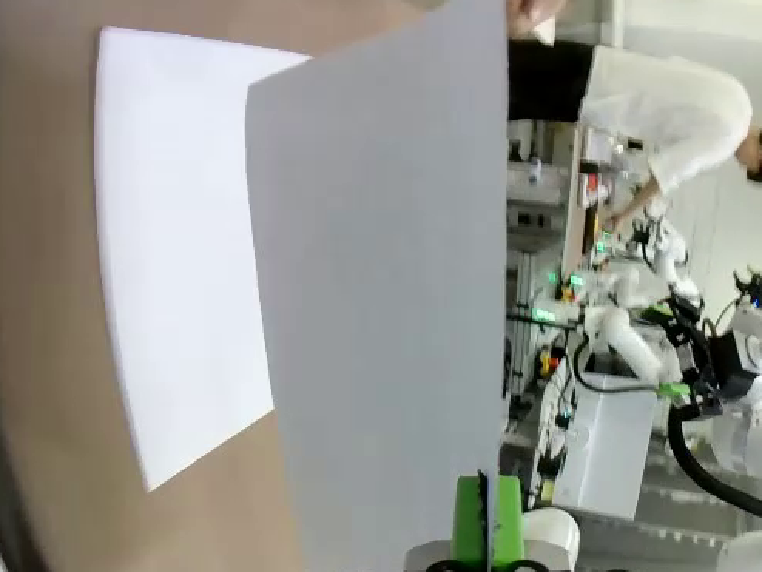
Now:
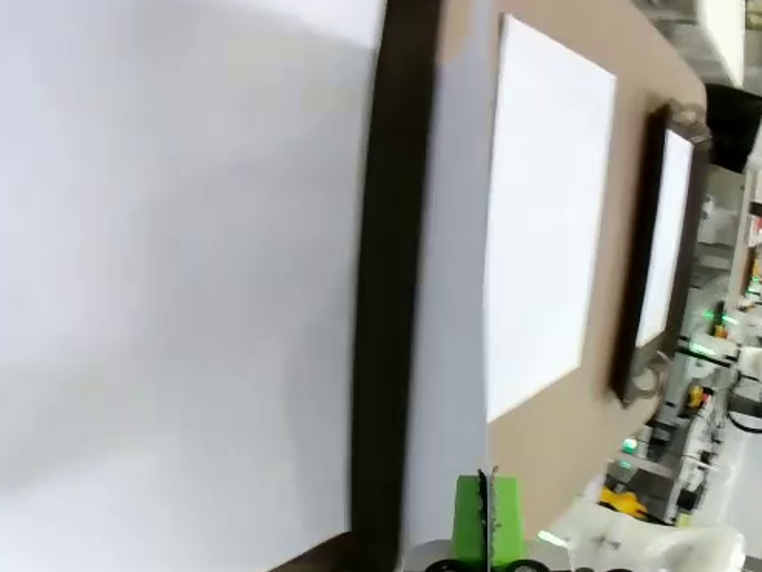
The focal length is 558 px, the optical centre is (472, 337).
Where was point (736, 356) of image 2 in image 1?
[580, 319]
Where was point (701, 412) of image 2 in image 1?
[553, 377]
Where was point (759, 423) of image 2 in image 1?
[613, 382]
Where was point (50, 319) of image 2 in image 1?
out of view
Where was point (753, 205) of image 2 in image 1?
[584, 165]
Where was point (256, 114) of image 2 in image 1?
out of view
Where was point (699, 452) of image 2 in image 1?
[555, 418]
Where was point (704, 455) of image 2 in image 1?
[561, 420]
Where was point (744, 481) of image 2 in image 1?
[605, 442]
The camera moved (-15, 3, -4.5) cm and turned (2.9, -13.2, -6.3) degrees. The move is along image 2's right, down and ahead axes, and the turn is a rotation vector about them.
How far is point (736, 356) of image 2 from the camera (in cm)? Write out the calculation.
Same point in image 1: (580, 319)
Lens distortion: too large to triangulate
Depth ≈ 230.1 cm
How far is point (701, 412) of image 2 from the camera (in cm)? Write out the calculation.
Same point in image 1: (553, 377)
Lens distortion: too large to triangulate
Depth ≈ 246.4 cm
